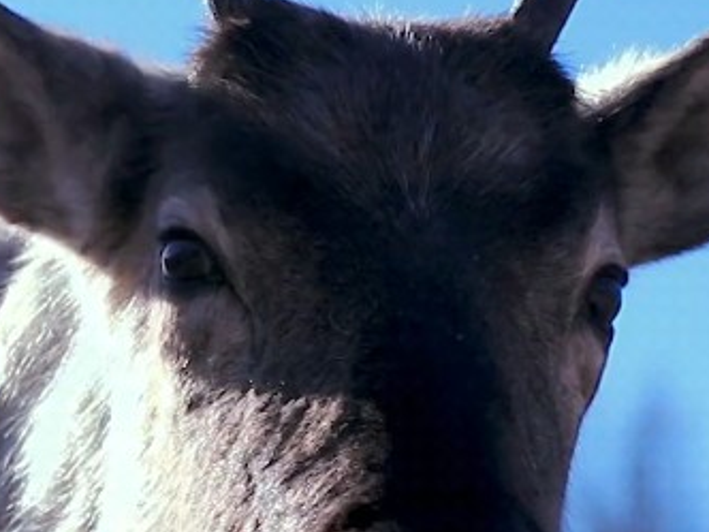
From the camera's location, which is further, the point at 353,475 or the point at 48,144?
the point at 48,144

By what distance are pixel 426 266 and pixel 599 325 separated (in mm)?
520

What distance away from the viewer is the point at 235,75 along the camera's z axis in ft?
14.9

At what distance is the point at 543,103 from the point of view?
4.60 m

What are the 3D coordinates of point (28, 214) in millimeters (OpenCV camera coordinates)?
(-541, -85, 4680)

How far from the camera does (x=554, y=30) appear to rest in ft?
16.2

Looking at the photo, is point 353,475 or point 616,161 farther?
point 616,161

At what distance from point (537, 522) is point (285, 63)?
1.01 m

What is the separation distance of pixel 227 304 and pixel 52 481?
54 centimetres

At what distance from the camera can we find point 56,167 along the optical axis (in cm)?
466

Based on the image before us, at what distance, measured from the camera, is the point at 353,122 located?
4.40 meters

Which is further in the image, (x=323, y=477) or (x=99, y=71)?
(x=99, y=71)

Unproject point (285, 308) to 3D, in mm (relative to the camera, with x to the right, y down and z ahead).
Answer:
(-103, 63, 4194)

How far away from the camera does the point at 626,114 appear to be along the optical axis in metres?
4.92

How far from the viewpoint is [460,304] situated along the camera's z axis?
162 inches

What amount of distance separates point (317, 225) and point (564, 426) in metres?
0.50

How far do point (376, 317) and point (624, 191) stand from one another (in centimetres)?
98

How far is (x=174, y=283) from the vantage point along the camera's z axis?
4.40m

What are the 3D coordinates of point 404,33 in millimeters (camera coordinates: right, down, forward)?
(83, -385, 4680)

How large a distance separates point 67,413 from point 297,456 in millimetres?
784

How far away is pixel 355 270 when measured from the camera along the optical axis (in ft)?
13.7
